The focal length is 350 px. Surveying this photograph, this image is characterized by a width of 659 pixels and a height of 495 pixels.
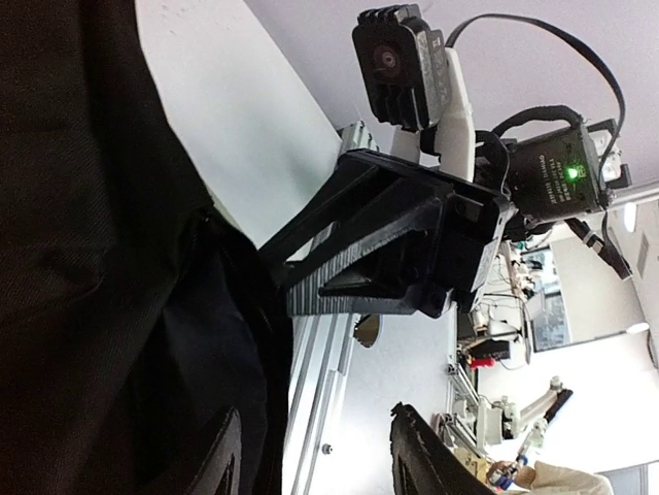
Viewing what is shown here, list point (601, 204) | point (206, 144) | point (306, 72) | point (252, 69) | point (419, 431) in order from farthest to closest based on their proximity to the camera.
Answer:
point (306, 72) → point (252, 69) → point (206, 144) → point (601, 204) → point (419, 431)

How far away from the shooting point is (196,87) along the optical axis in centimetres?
29.7

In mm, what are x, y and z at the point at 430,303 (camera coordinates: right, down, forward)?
(56, 32, 171)

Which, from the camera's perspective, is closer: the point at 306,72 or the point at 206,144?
the point at 206,144

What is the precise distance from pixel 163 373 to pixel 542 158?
24.7cm

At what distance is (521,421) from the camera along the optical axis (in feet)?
2.592

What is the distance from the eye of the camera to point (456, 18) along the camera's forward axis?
0.389 metres

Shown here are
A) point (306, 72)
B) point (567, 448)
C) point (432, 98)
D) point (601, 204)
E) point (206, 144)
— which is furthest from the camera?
point (567, 448)

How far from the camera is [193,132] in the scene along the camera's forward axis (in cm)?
28.5

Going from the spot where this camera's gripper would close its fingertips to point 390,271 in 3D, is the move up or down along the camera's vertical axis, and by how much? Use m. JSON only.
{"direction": "up", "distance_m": 0.037}

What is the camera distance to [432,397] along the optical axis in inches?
23.99

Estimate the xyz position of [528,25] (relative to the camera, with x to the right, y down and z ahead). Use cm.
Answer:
(28.7, -29.8, 36.2)

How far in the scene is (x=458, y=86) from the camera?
14.0cm

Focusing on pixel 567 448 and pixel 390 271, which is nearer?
pixel 390 271

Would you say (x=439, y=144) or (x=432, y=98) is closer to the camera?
(x=432, y=98)

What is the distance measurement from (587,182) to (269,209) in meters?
0.283

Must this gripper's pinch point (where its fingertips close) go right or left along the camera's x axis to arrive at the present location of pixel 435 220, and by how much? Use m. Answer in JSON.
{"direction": "right", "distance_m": 0.050}

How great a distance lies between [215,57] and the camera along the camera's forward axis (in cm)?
32.8

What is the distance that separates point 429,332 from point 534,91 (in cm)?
48.4

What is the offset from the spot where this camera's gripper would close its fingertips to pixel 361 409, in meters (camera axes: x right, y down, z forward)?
(0.049, 0.151, 0.295)

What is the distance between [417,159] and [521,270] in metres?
2.817

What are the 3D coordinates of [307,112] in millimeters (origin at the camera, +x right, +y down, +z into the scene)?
(-19, -180, 470)

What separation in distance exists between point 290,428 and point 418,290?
0.653 feet

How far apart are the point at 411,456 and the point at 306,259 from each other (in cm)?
8.2

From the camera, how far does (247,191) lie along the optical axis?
0.331 meters

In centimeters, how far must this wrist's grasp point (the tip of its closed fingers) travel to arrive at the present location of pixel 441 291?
9.9

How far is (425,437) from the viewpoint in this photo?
0.072 meters
